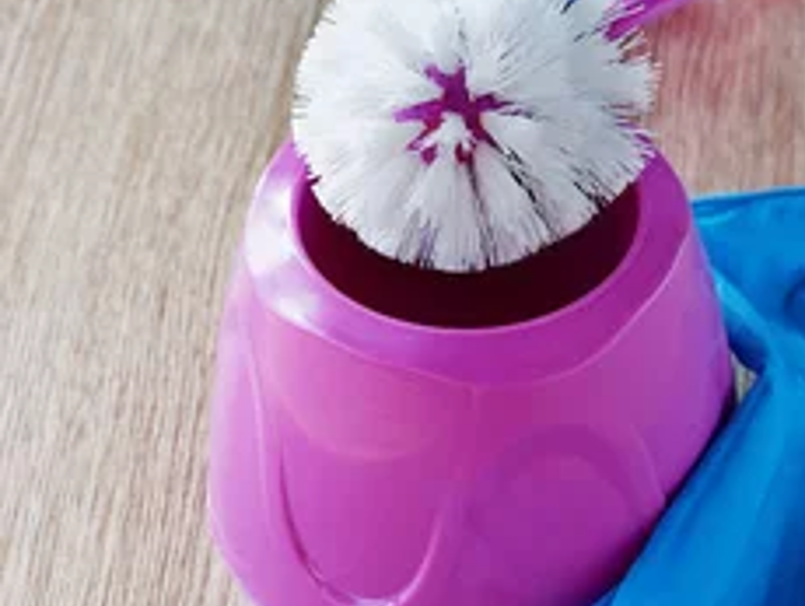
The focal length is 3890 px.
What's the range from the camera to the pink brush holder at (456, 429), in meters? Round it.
Roughly 0.99 meters from the viewpoint.
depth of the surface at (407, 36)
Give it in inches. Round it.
Its depth is about 39 inches.
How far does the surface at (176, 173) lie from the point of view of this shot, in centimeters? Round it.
Estimated at 119 centimeters.
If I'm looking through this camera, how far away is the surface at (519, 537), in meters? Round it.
Looks like 1.02 meters.
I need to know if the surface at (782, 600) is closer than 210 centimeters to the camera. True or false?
True
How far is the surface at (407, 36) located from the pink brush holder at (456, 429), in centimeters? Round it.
That's roughly 10 centimeters.
